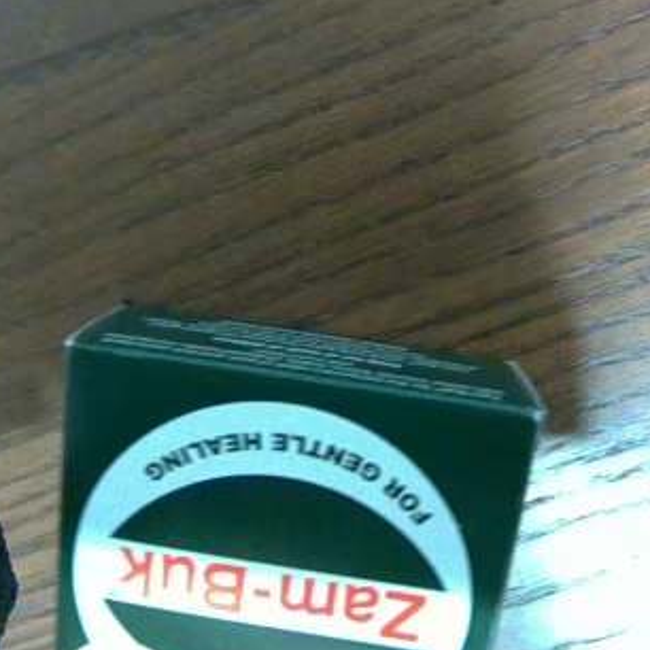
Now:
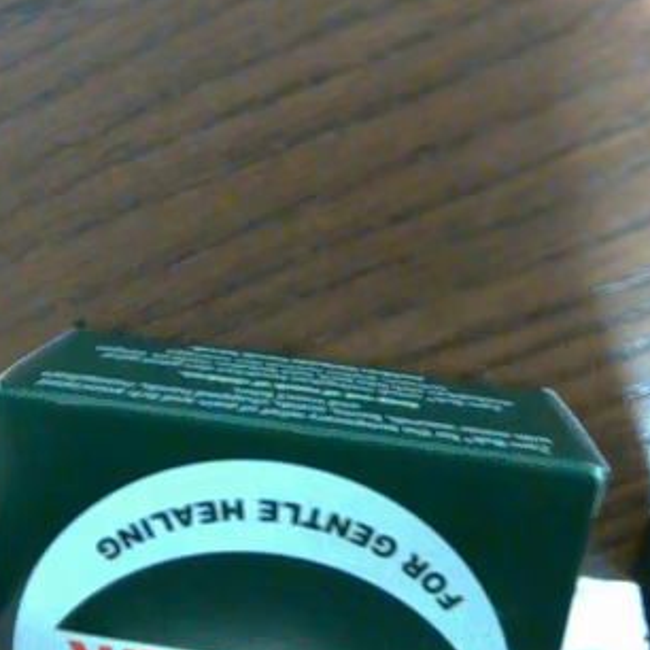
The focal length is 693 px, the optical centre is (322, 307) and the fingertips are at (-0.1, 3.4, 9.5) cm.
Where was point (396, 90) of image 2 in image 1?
[387, 115]
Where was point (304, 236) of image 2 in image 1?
[312, 232]
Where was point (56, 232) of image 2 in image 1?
[111, 226]
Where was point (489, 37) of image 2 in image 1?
[463, 74]
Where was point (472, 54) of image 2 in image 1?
[449, 87]
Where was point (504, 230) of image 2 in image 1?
[474, 229]
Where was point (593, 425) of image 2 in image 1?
[548, 390]
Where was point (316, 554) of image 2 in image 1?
[316, 478]
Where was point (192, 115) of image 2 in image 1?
[223, 134]
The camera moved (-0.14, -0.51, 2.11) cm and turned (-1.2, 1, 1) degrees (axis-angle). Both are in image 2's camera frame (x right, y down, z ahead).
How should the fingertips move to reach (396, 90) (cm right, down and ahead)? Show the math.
Match in image 1: (387, 115)
Lens distortion: small
With the camera's turn undone = (387, 115) rotated by (1.2, -1, -1) degrees = (372, 99)
Disparity in x = 372 − 396 = -24 px
Pixels from centre = 372 − 322 = 50 px
Depth = (focal length × move right − pixels from centre × move ahead) ÷ disparity = (693 × (-0.14) − 50 × 2.11) ÷ (-24) = (-97.02 − 105.5) ÷ (-24) = -202.52 ÷ (-24) = 8.4 cm
Right of the camera = (x − centre x) × depth ÷ focal length = (396 − 322) × 8.4 ÷ 693 = 0.9 cm
Down from the camera = (y − centre y) × depth ÷ focal length = (90 − 307) × 8.4 ÷ 693 = -2.6 cm
Offset = (right, down, depth) − fingertips = (0.9, -2.6, 8.4) − (-0.1, 3.4, 9.5) = (1.0, -6.0, -1.1) cm
Would the fingertips close on that exact spot? no
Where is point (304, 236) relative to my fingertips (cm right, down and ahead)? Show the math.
Match in image 1: (312, 232)
Lens distortion: small
With the camera's turn undone = (312, 232) rotated by (1.2, -1, -1) degrees = (298, 218)
Disparity in y = 218 − 236 = -18 px
Pixels from centre = 218 − 307 = -89 px
Depth = (focal length × move down − pixels from centre × move ahead) ÷ disparity = (693 × (-0.51) − (-89) × 2.11) ÷ (-18) = (-353.43 − (-187.79)) ÷ (-18) = -165.64 ÷ (-18) = 9.2 cm
Right of the camera = (x − centre x) × depth ÷ focal length = (304 − 322) × 9.2 ÷ 693 = -0.2 cm
Down from the camera = (y − centre y) × depth ÷ focal length = (236 − 307) × 9.2 ÷ 693 = -0.9 cm
Offset = (right, down, depth) − fingertips = (-0.2, -0.9, 9.2) − (-0.1, 3.4, 9.5) = (-0.1, -4.3, -0.3) cm
Would the fingertips close on that exact spot? no
